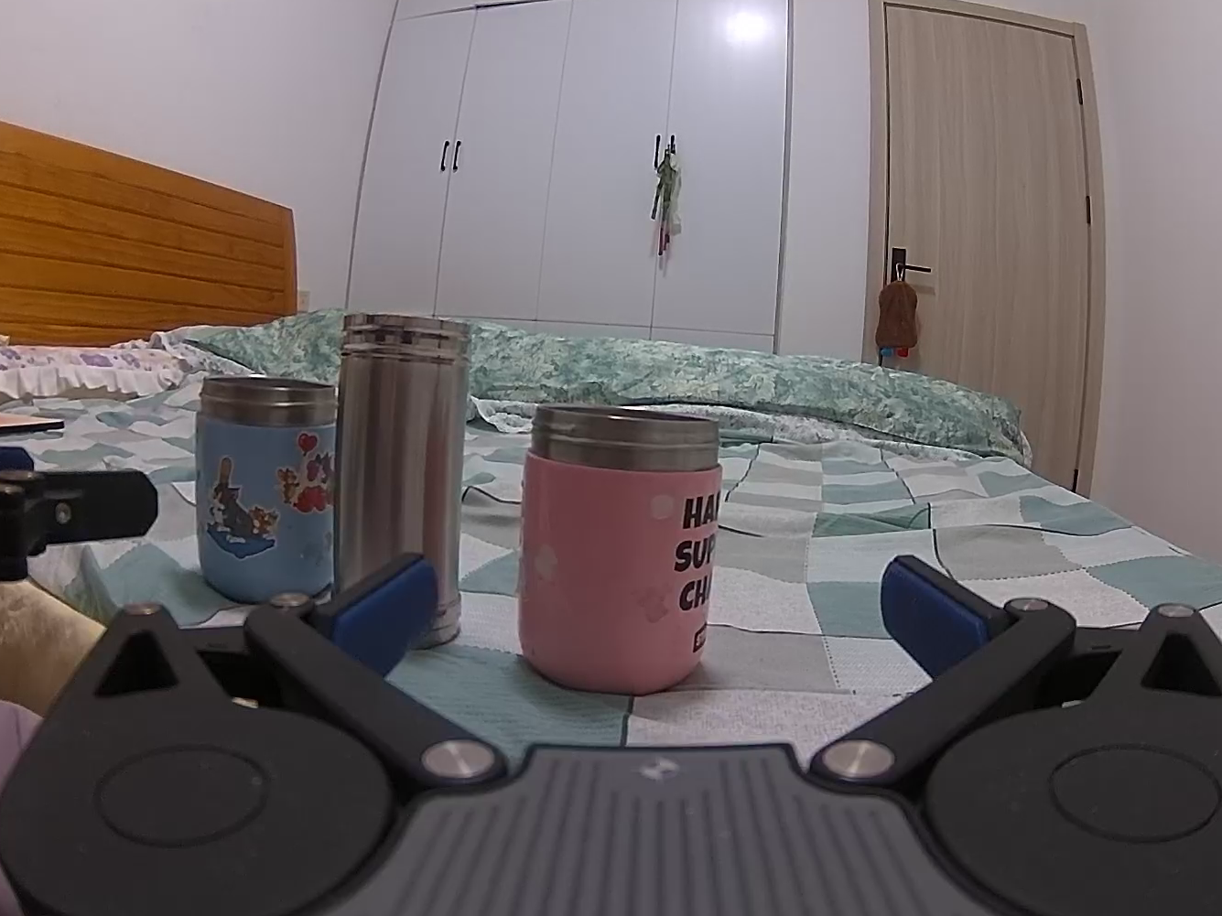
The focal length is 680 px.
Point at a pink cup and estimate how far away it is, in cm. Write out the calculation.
Location: (617, 549)
Opposite edges: (520, 544), (713, 558)
Size in the image = √((713 − 520)² + (558 − 544)²) = 194 px
Real size ≈ 7.7 cm
Depth = focal length × real size / size in the image = 680 × 7.7 / 194 = 27.0 cm
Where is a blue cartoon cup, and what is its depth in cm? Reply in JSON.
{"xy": [264, 491], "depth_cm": 28.9}
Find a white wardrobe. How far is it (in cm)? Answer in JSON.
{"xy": [606, 123], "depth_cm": 239.8}
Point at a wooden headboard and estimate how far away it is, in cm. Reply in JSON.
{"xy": [102, 252], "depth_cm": 127.1}
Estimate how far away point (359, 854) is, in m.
0.041
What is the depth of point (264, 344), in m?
1.366
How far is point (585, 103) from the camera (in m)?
2.409
